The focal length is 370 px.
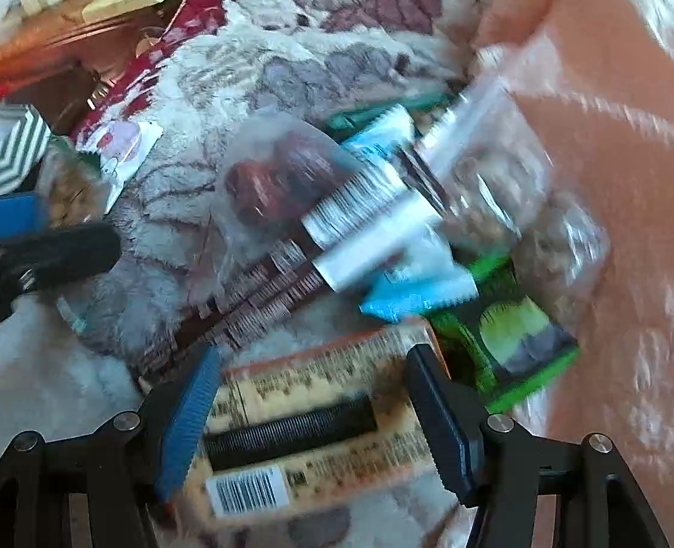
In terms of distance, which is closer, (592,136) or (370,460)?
(370,460)

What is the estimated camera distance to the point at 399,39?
283mm

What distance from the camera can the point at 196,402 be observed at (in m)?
0.09

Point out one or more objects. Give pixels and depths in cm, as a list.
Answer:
- orange bar (316, 429): 11.6 cm
- green packet (506, 345): 12.8 cm

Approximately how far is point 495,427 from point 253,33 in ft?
1.08

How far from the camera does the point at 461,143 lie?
5.64 inches

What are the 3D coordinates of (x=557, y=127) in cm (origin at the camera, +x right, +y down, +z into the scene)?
(11.4, -7.3, 15.1)

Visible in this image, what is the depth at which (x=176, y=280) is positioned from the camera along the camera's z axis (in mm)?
160

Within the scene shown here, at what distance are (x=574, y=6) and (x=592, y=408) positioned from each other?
257 mm

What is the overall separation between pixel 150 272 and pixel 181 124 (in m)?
0.11

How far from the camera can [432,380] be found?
0.319 feet

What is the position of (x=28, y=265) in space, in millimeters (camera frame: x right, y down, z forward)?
(-85, -2, 75)

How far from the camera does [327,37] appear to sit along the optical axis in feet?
0.82

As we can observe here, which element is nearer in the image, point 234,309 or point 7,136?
point 234,309

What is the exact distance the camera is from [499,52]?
0.21 metres

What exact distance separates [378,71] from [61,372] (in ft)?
0.93

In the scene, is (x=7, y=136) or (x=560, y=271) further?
(x=7, y=136)

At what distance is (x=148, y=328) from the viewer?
0.14 meters
